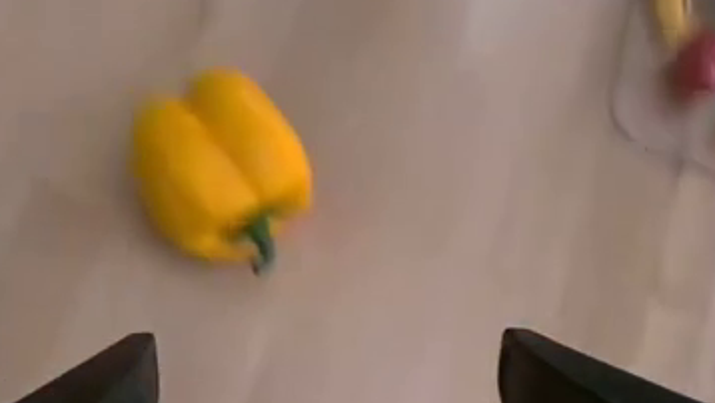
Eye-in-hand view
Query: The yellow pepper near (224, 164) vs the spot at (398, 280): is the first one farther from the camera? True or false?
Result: false
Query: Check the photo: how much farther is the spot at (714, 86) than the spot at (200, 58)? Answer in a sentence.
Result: Seen from the camera, the spot at (714, 86) lies further off than the spot at (200, 58) by about 0.06 metres.
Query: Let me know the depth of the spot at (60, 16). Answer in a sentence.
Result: The distance from the camera to the spot at (60, 16) is 0.34 metres.
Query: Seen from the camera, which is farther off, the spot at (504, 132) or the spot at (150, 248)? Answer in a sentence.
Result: Of the spot at (504, 132) and the spot at (150, 248), the more remote from the camera is the spot at (504, 132).
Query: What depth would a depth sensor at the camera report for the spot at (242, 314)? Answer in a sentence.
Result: From the lens, the spot at (242, 314) is about 0.31 metres away.
